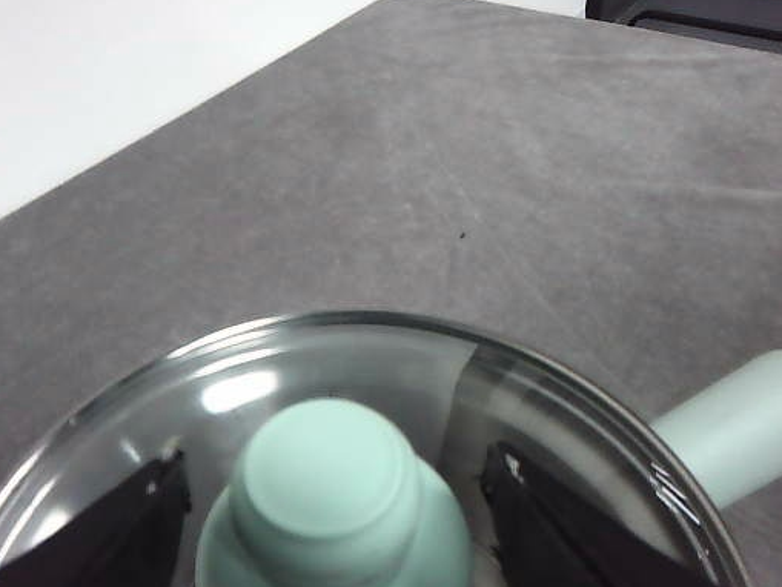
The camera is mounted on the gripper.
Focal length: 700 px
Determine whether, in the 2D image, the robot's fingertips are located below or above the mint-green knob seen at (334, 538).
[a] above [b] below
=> a
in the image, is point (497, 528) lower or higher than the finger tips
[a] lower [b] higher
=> a
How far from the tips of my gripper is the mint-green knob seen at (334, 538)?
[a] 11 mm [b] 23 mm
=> b
